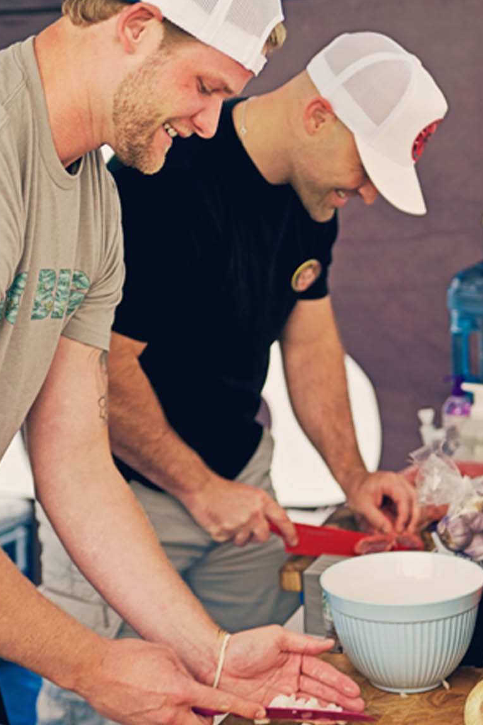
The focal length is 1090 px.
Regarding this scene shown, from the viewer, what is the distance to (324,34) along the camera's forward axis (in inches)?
126

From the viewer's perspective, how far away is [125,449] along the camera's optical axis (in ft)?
6.51

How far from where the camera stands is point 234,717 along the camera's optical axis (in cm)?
134

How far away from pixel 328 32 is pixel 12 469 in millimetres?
1759

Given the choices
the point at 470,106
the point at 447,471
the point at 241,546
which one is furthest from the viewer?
the point at 470,106

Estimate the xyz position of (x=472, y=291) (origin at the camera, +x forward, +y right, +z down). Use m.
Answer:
(3.24, 0.69, -0.21)

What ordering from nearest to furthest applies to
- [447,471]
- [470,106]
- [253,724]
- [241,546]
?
1. [253,724]
2. [447,471]
3. [241,546]
4. [470,106]

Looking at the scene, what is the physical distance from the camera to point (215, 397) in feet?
6.93

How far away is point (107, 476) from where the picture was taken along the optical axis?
155 centimetres

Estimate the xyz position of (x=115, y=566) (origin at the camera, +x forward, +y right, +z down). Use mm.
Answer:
(1503, -172, 279)

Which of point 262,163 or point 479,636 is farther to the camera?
point 262,163

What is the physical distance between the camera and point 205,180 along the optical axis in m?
1.99

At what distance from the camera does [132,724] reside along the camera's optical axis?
1.30 m

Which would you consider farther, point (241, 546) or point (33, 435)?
point (241, 546)

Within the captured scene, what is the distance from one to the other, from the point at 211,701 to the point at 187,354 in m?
0.88

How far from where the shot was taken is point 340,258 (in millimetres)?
3338

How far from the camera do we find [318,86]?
6.46ft

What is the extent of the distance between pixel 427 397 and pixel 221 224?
153cm

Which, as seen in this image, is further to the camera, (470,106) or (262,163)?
(470,106)

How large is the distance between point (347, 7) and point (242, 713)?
7.88 ft

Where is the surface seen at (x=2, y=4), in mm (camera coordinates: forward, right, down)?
(3341, -732, -1096)

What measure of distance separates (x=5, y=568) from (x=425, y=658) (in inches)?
20.4

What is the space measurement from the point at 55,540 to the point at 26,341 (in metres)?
0.90
